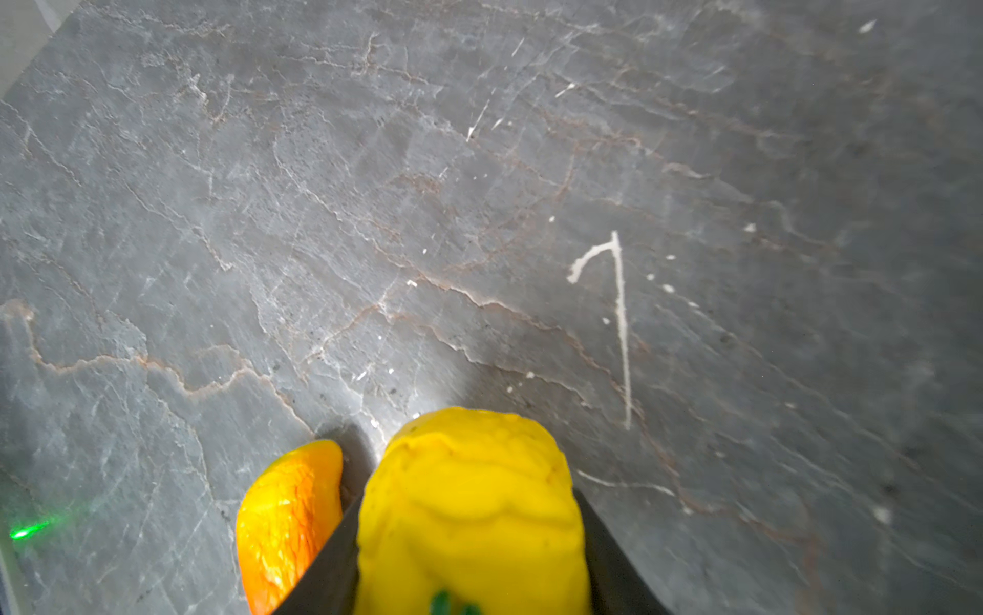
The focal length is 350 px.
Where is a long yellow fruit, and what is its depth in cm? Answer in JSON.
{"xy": [428, 530], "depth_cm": 6.3}
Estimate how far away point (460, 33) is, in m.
0.159
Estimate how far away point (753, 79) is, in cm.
12.9
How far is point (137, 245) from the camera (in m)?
0.191
